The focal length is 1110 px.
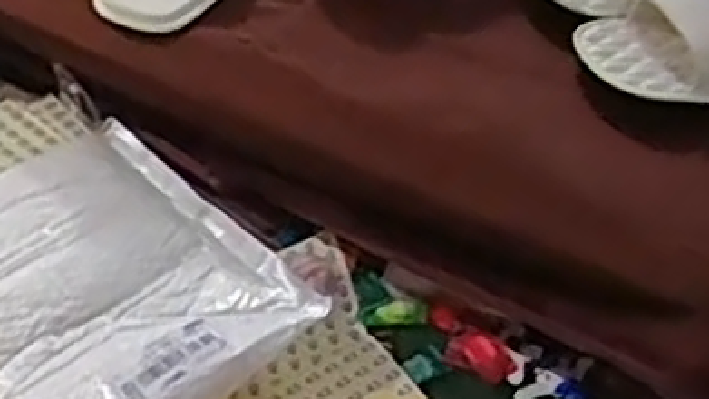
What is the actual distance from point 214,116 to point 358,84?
0.10 meters

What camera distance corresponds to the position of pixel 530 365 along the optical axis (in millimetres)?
702

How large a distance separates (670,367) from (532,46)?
0.886 feet

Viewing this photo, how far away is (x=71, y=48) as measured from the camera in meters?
0.83

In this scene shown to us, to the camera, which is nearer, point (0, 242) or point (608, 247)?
point (608, 247)

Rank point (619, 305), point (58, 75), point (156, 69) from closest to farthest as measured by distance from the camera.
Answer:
point (619, 305), point (156, 69), point (58, 75)

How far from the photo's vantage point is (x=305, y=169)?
75.8 cm

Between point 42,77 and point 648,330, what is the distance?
53.3 centimetres

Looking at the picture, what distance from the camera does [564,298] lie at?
26.01 inches

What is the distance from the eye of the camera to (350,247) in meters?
0.77

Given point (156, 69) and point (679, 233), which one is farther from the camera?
point (156, 69)

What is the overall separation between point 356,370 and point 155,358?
0.408 ft

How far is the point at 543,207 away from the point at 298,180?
170 mm

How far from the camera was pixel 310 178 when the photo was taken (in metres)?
0.76

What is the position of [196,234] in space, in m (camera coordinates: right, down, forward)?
(-0.107, 0.024, 0.768)

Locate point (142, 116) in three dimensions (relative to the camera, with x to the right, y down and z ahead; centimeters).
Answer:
(-15.6, -6.1, 83.6)

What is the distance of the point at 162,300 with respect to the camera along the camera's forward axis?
735mm

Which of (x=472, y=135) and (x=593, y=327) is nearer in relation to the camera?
(x=593, y=327)

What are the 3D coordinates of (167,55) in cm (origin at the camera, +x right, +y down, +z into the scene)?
(-13.1, -10.2, 79.6)

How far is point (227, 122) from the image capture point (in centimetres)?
77.9

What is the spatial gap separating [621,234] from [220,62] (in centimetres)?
30.5

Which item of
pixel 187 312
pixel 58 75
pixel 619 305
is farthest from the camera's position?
pixel 58 75

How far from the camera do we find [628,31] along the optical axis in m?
0.77
